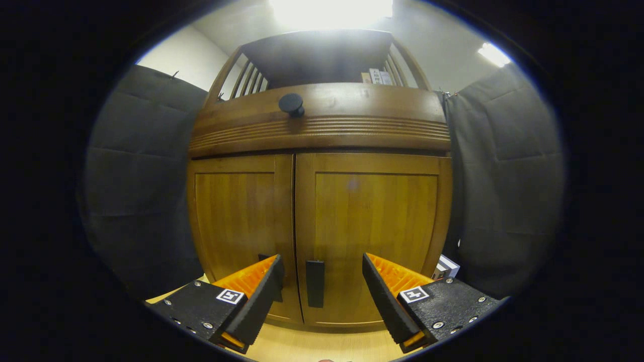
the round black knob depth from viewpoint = 22.2 cm
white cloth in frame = 0
